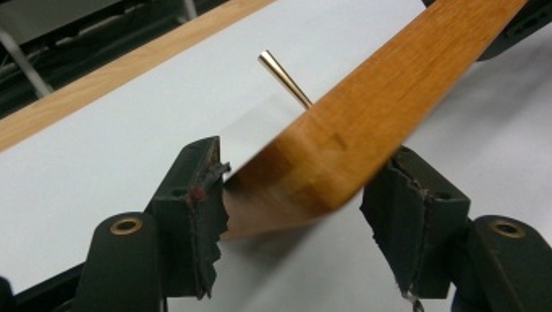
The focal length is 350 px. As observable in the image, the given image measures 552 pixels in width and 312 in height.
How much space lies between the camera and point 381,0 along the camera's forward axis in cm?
34.2

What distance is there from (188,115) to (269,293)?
0.480ft

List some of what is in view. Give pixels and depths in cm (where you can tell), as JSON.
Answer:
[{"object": "block", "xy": [371, 113], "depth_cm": 8.2}, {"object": "pin", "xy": [285, 80]}]

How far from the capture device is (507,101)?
8.78 inches

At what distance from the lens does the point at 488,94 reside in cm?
22.9

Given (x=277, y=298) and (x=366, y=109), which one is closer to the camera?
(x=366, y=109)

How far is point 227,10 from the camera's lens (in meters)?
0.41

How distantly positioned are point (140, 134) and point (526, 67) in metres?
0.27

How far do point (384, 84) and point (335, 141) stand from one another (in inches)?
0.81

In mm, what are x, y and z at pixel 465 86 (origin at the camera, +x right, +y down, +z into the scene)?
(126, -46, 238)

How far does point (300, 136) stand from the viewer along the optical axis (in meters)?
0.08

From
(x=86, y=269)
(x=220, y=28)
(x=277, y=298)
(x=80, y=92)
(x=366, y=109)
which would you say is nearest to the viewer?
(x=86, y=269)

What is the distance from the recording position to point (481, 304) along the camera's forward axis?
68mm

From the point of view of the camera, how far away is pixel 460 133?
210 mm

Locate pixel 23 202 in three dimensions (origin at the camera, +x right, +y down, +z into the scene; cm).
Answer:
(-16.0, 3.0, 21.5)

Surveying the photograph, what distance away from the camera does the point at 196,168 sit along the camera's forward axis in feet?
0.29

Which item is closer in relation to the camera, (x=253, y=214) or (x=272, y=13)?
(x=253, y=214)

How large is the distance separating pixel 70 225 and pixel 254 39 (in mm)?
215
